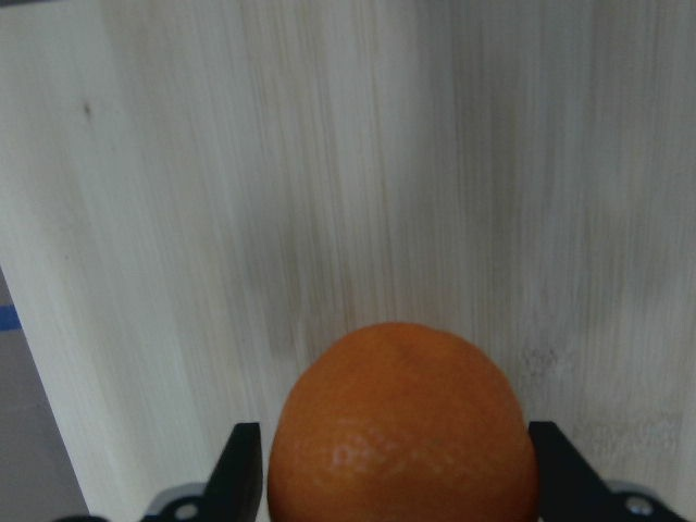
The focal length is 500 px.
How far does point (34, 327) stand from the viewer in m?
0.168

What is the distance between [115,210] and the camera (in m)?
0.152

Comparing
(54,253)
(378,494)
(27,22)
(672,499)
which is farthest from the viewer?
(672,499)

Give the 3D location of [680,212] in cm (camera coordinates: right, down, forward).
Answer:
(9.4, -1.4, 14.4)

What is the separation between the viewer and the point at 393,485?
11.2cm

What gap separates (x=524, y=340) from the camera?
15.9cm

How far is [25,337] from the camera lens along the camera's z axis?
0.557ft

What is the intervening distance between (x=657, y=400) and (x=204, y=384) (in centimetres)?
15.0

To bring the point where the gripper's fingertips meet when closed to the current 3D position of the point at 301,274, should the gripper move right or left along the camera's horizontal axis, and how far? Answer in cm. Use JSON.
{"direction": "left", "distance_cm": 2.8}

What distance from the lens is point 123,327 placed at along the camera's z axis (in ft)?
0.541

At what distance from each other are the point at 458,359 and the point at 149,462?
0.396ft

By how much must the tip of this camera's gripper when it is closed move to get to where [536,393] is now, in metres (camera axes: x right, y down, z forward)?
(0.049, -0.015, 0.005)

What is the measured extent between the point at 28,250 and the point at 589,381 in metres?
0.184

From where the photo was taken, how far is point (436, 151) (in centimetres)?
14.2

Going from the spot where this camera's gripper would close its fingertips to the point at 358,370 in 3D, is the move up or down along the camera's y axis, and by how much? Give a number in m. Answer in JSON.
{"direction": "up", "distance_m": 0.029}

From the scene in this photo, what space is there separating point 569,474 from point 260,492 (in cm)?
8.6

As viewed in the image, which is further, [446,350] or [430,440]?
[446,350]

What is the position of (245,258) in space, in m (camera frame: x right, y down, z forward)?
(-0.033, -0.001, 0.155)

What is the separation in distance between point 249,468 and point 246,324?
4.6 cm

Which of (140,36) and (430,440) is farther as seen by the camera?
(140,36)

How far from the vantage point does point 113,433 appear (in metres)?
0.179

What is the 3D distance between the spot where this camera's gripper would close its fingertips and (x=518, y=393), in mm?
46

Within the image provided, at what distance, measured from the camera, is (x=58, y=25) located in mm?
137

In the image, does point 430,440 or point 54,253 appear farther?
point 54,253

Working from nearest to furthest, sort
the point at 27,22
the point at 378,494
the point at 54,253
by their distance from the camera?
1. the point at 378,494
2. the point at 27,22
3. the point at 54,253

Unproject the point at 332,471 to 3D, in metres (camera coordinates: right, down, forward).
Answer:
(-0.005, 0.049, 0.117)

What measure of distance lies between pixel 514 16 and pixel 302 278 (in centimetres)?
9.4
